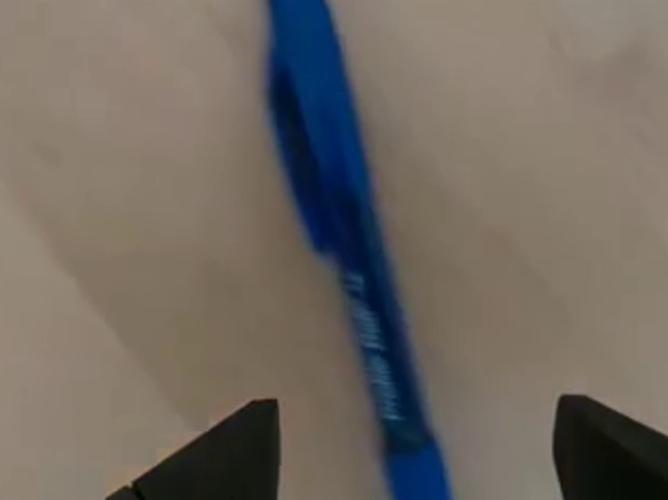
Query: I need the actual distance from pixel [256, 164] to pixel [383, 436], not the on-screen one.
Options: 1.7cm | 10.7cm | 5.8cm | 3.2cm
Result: 5.8cm
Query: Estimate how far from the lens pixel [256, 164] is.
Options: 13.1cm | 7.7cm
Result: 13.1cm
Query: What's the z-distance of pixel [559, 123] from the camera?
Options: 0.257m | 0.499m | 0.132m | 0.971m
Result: 0.132m
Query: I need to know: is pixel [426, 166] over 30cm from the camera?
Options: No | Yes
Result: No
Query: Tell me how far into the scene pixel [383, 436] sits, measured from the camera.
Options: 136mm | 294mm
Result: 136mm
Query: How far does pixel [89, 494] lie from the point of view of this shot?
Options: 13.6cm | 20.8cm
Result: 13.6cm
